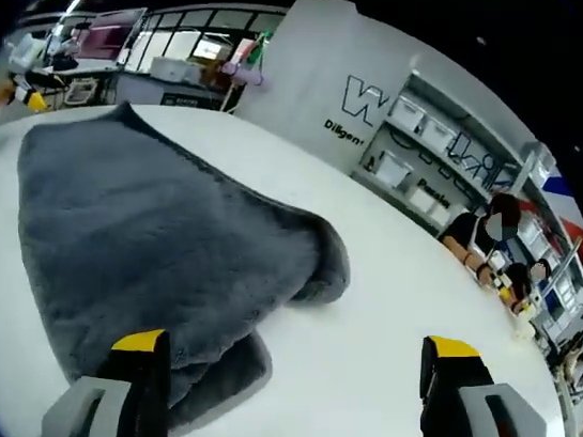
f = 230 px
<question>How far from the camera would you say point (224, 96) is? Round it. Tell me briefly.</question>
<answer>Close to 244 centimetres.</answer>
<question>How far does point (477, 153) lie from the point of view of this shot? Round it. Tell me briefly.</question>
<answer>The depth is 194 centimetres.</answer>
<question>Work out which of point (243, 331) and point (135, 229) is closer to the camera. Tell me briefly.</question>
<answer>That would be point (243, 331).</answer>
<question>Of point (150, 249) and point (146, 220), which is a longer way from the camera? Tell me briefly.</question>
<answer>That's point (146, 220).</answer>
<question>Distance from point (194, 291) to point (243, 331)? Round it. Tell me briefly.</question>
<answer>They're about 5 centimetres apart.</answer>
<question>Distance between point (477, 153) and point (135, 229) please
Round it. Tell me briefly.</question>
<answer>That's roughly 305 centimetres.</answer>
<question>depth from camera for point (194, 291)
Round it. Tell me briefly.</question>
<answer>15 centimetres from the camera.</answer>
